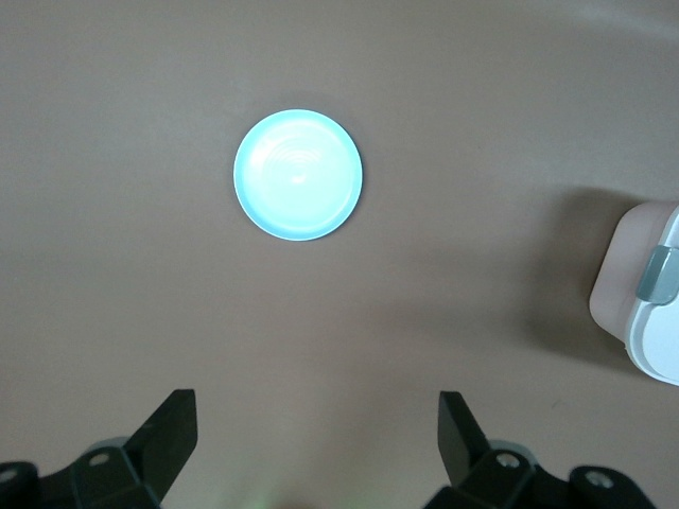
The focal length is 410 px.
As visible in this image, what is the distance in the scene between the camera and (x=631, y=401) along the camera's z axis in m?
0.65

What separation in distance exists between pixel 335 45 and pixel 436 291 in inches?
15.20

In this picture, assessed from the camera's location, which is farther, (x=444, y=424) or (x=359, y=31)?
(x=359, y=31)

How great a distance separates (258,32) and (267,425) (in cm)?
60.2

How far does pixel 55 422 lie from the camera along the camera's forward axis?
0.68 meters

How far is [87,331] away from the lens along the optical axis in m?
0.66

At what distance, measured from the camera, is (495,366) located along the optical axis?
646mm

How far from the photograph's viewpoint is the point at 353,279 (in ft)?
2.07

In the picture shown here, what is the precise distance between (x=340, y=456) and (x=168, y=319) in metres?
0.36

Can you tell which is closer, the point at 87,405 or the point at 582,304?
the point at 582,304

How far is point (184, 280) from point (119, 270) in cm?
10.3

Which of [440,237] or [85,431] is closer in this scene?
[440,237]

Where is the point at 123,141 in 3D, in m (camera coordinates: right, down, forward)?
(-0.325, -0.174, 0.606)

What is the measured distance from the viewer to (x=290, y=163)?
59.5 cm

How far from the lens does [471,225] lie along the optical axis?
611 millimetres

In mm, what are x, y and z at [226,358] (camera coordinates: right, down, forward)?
(-186, 160, 657)

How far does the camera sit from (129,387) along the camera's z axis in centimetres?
67.0

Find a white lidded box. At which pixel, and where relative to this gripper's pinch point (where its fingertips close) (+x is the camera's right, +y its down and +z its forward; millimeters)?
[647, 308], offset (361, -6, 304)

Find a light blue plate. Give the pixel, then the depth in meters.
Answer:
[298, 175], 0.598 meters
